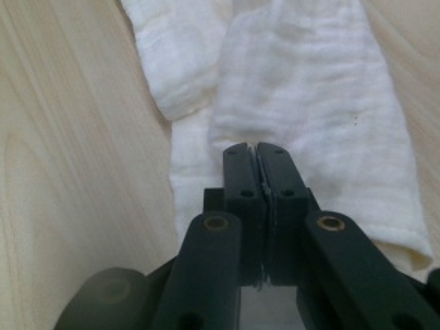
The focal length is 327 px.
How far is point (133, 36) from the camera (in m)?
0.146
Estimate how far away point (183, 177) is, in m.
0.109
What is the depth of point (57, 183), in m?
0.125
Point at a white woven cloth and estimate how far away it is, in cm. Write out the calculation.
Pixel: (295, 68)
Endpoints: (173, 141), (390, 81)
Apparent size = √((390 − 173)² + (141 − 81)²) = 225 px
Actual size ≈ 7.6 cm
Depth = focal length × actual size ÷ apparent size = 327 × 7.6 ÷ 225 = 11.0 cm
